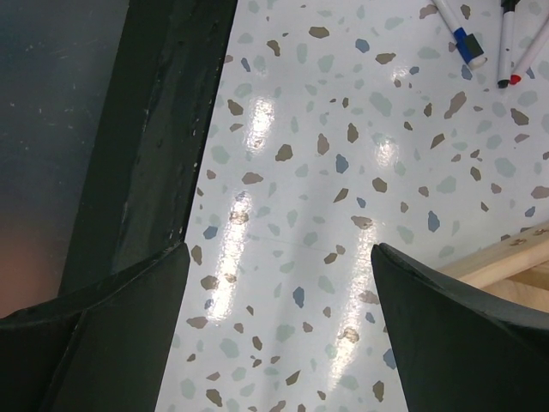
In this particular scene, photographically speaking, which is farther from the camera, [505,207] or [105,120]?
[105,120]

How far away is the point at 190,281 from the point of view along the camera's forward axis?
13.22 inches

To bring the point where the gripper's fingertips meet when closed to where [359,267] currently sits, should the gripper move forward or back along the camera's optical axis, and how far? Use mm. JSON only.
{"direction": "forward", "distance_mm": 174}

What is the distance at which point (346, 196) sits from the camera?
1.075 feet

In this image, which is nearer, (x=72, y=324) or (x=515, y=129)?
(x=72, y=324)

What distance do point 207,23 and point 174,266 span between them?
306 mm

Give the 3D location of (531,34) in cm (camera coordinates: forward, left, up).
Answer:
(32.1, -24.1, 17.0)

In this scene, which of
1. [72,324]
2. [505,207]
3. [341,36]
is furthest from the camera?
[341,36]

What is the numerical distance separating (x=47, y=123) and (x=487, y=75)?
448 mm

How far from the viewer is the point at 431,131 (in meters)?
0.324

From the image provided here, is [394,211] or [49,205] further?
[49,205]

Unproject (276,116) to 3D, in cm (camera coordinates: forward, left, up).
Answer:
(33.8, 0.5, 9.5)

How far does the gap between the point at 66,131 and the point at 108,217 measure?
102mm

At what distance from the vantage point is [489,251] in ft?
0.969

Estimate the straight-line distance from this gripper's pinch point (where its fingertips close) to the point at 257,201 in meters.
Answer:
0.189

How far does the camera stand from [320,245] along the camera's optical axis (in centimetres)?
32.7

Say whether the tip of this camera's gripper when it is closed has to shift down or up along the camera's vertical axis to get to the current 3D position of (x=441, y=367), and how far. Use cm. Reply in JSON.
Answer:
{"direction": "down", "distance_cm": 2.2}

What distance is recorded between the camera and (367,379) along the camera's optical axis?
317mm

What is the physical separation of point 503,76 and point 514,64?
0.022 meters

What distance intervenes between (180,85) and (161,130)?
5.1 cm

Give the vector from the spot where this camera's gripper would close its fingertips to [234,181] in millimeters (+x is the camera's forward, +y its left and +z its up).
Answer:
(188, 45, 48)

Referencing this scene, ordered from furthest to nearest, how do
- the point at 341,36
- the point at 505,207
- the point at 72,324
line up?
the point at 341,36 > the point at 505,207 > the point at 72,324

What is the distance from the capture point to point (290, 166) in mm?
334

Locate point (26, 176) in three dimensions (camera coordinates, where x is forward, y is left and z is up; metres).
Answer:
(0.349, 0.267, 0.036)

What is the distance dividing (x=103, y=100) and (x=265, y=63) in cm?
17.2

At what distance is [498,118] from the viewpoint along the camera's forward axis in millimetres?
320

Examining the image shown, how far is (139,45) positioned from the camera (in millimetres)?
347
